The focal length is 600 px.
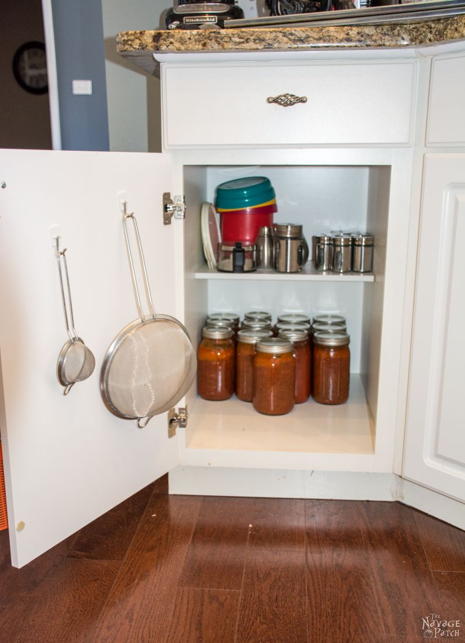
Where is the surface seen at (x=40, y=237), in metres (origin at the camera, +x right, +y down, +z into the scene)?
(-0.29, -0.13, 0.92)

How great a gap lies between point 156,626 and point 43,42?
238 cm

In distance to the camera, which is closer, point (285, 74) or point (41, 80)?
point (285, 74)

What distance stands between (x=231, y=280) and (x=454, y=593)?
1055 mm

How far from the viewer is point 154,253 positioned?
1.19 meters

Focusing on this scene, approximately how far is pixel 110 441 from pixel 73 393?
0.51 feet

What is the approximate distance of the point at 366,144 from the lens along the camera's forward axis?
3.96 feet

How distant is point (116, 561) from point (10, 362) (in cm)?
51

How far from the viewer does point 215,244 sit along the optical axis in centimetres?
168

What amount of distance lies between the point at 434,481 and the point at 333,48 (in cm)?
90

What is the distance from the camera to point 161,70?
3.97 ft

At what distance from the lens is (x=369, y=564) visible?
46.2 inches

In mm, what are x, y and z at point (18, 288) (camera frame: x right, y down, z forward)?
(-320, -50, 896)

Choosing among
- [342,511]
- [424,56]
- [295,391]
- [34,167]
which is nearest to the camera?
[34,167]

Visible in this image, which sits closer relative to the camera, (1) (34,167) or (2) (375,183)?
(1) (34,167)

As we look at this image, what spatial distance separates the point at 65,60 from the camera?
8.49 ft

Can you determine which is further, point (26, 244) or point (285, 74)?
point (285, 74)

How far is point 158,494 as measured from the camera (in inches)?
56.9

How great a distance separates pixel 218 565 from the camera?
117 centimetres

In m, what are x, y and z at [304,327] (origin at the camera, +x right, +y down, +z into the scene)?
(0.20, 0.02, 1.65)

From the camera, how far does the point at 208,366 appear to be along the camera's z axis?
161 cm

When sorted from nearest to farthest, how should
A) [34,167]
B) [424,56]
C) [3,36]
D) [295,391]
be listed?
1. [34,167]
2. [424,56]
3. [295,391]
4. [3,36]

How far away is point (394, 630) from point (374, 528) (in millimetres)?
323
